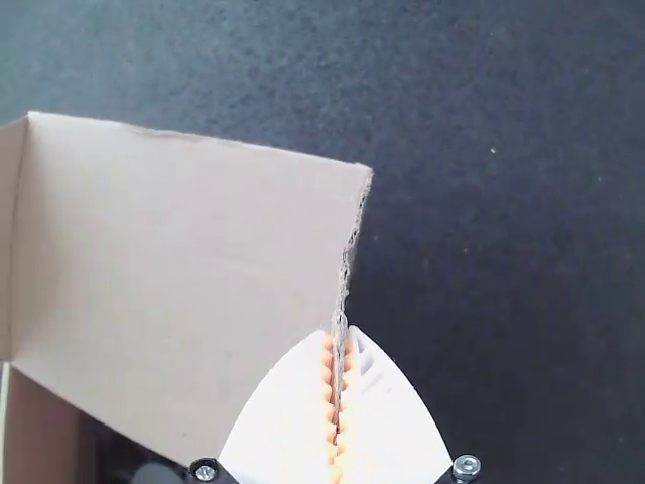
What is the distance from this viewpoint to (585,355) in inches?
9.86

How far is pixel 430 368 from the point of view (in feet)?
0.889

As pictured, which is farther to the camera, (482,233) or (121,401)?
(482,233)

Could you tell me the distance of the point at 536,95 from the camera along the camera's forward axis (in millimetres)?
277

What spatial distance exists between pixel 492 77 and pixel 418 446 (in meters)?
0.237

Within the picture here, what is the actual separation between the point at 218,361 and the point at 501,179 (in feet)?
0.572

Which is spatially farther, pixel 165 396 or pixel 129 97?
pixel 129 97

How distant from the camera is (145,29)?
0.356 m

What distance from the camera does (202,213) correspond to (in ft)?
0.592

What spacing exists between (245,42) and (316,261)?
0.717ft

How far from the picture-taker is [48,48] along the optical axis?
1.270ft

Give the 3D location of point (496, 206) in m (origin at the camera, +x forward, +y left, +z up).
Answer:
(0.275, -0.085, 0.025)

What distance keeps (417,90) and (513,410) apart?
18.0 cm

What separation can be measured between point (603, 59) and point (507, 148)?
88 millimetres

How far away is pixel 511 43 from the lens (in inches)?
11.22

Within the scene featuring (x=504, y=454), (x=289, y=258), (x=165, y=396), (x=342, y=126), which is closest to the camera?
(x=289, y=258)

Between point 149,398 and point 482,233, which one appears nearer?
point 149,398

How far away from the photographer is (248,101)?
1.055 ft

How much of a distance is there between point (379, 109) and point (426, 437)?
0.736 feet

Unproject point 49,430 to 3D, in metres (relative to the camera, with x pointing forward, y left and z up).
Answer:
(0.267, 0.162, -0.102)

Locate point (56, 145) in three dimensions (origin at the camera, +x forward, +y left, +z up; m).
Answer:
(0.204, 0.115, 0.046)

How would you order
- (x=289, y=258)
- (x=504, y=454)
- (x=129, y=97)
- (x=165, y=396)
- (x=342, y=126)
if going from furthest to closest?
(x=129, y=97)
(x=342, y=126)
(x=504, y=454)
(x=165, y=396)
(x=289, y=258)

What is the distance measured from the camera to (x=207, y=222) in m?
0.180
